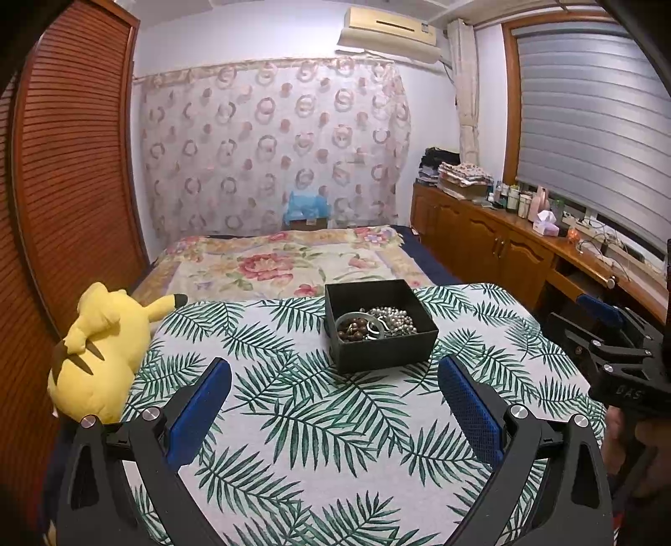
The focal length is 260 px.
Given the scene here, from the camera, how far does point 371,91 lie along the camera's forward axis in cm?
169.9

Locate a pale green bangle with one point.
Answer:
(343, 317)

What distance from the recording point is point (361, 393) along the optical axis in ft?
0.945

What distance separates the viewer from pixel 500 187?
1554 millimetres

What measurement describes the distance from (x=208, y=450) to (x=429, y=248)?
2.212 m

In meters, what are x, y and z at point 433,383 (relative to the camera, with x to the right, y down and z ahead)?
(0.124, 0.124, 0.297)

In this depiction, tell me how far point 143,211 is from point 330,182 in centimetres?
169.9

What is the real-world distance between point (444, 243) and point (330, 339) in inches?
71.15

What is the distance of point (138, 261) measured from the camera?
103.9 centimetres

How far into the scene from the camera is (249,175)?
1.881m

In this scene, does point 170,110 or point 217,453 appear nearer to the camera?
point 217,453

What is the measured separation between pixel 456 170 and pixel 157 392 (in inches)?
78.75

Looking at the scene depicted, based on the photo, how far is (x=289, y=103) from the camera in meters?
1.657

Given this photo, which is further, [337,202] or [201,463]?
[337,202]

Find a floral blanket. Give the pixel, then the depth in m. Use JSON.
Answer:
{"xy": [273, 264], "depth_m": 1.201}

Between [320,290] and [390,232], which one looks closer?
[320,290]

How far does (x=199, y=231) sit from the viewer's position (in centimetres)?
199.2

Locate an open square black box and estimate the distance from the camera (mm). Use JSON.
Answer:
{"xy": [379, 348], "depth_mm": 296}

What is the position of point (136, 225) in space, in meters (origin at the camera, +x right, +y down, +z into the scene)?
(-1.026, -0.313, 1.011)

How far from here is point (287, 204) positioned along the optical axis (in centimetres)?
208.7
